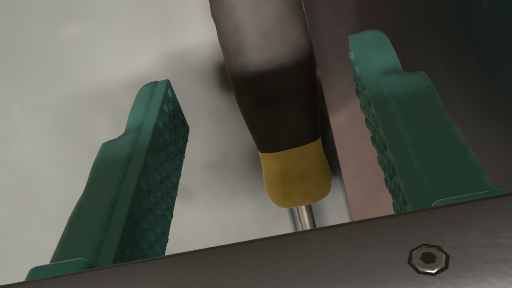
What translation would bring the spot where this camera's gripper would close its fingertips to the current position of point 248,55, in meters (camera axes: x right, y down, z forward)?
(-0.005, -0.011, 0.012)

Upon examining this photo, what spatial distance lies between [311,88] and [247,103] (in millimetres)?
23

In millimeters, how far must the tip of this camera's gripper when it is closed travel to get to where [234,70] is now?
20

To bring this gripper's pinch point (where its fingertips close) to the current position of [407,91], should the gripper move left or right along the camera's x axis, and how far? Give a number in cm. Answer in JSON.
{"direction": "right", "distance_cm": 3.2}

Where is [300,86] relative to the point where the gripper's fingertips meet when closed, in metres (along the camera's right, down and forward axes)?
(0.013, -0.001, 0.016)

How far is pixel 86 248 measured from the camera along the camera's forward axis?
3.73 inches

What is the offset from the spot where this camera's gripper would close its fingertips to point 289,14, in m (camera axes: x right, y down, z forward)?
(0.009, -0.025, 0.010)

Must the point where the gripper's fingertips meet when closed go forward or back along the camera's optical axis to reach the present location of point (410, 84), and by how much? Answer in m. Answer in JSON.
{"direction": "back", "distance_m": 0.040}

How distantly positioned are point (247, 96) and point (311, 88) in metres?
0.023

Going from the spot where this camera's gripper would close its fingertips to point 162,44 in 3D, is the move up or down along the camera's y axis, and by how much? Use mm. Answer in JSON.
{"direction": "up", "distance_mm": 22}

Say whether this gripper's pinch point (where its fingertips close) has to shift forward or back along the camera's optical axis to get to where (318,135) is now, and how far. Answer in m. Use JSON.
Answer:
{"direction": "forward", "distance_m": 0.026}

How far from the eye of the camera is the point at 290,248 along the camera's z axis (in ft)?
0.214

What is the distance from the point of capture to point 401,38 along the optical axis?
1.893 ft

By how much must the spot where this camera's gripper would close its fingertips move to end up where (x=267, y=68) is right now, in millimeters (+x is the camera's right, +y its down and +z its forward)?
(1, -7, 12)

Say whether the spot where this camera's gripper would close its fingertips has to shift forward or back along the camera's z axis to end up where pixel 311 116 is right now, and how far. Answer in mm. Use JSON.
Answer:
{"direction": "forward", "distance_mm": 21}

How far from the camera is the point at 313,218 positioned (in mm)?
191

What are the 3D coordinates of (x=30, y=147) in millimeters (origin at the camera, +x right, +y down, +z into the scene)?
(-98, 2, 212)

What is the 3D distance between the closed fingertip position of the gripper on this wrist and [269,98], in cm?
1.6

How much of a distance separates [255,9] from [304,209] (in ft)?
0.256

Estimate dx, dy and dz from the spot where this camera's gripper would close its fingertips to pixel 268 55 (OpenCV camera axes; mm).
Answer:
(2, -11, 11)
